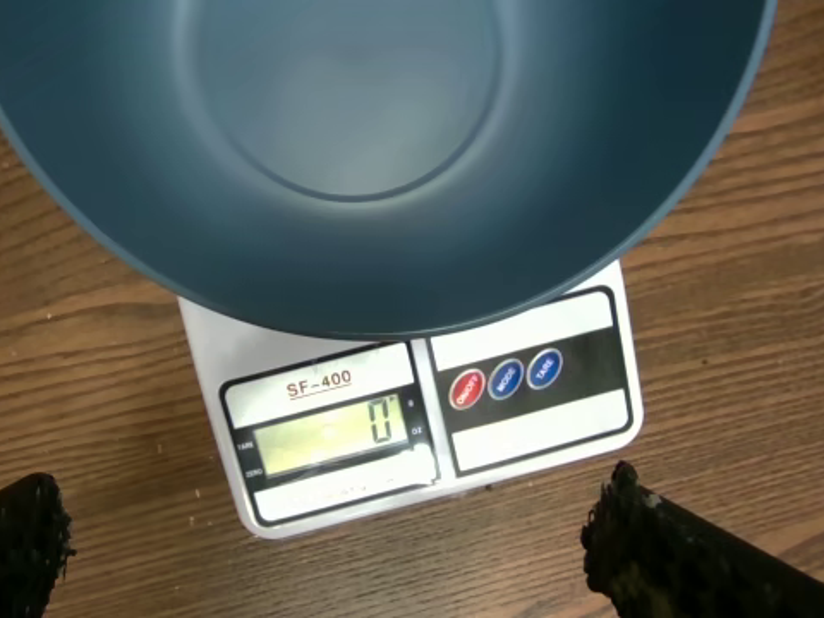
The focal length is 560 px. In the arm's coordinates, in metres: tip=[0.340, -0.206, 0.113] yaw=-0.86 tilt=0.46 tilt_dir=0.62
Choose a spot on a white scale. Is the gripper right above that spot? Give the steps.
White scale: pixel (366, 428)
Going straight down, the gripper lands at: (325, 408)
Offset right in the picture ≈ 0.015 m
Offset up in the picture ≈ -0.007 m
Picture right, in the arm's axes = (cos(yaw), sin(yaw)) = (cos(-0.86), sin(-0.86)) = (0.652, -0.758)
Picture up, in the arm's axes = (-sin(yaw), cos(yaw)) = (0.758, 0.652)
Move = offset right × picture right + offset up × picture up = 0.015 × (0.652, -0.758) + (-0.007) × (0.758, 0.652) = (0.004, -0.016) m
Target = tip + move = (0.340, -0.206) + (0.004, -0.016) = (0.344, -0.222) m
Length of the move = √(0.004² + (-0.016)²) = 0.016 m
Lined up (within 0.02 m)? 0.016 < 0.02, so yes
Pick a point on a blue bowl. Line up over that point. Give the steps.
Blue bowl: pixel (366, 165)
Going straight down, the gripper lands at: (325, 408)
Offset right in the picture ≈ 0.012 m
Offset up in the picture ≈ 0.080 m
Picture right, in the arm's axes = (cos(yaw), sin(yaw)) = (cos(-0.86), sin(-0.86)) = (0.652, -0.758)
Picture up, in the arm's axes = (-sin(yaw), cos(yaw)) = (0.758, 0.652)
Move = offset right × picture right + offset up × picture up = 0.012 × (0.652, -0.758) + 0.080 × (0.758, 0.652) = (0.068, 0.043) m
Target = tip + move = (0.340, -0.206) + (0.068, 0.043) = (0.408, -0.163) m
Length of the move = √(0.068² + 0.043²) = 0.080 m
Lined up to begin with (within 0.02 m)? 0.080 ≥ 0.02, so no
